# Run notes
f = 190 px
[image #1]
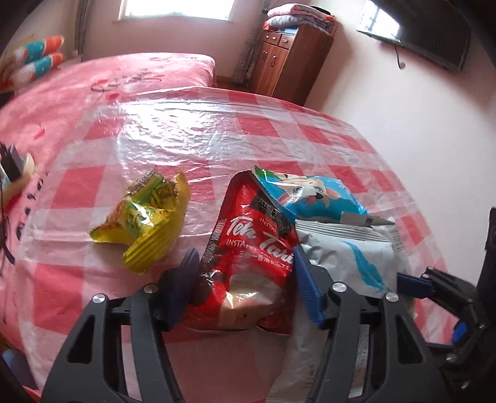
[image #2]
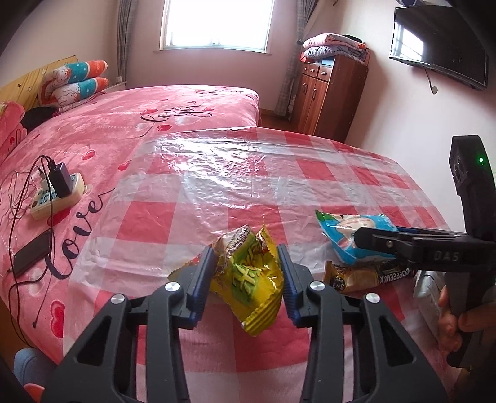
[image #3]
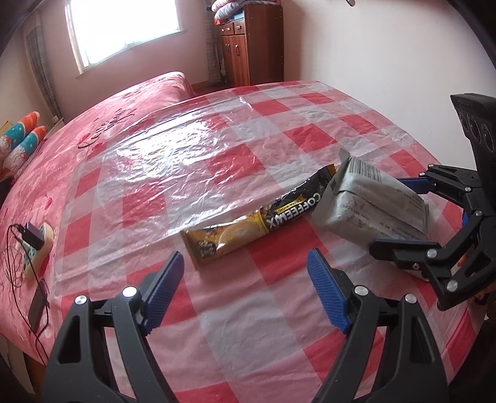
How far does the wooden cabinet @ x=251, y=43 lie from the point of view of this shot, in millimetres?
1032
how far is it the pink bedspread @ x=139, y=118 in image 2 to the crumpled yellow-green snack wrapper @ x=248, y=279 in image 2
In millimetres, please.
794
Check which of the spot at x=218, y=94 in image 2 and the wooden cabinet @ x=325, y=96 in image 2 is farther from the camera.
wooden cabinet @ x=325, y=96 in image 2
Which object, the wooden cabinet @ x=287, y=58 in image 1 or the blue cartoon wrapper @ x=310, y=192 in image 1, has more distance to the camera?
wooden cabinet
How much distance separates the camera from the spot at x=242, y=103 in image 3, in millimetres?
316
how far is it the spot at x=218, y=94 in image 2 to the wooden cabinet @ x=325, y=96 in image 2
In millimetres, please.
803
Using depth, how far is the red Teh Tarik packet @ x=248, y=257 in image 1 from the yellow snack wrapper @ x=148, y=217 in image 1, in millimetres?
53
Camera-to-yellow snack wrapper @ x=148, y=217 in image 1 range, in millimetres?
76
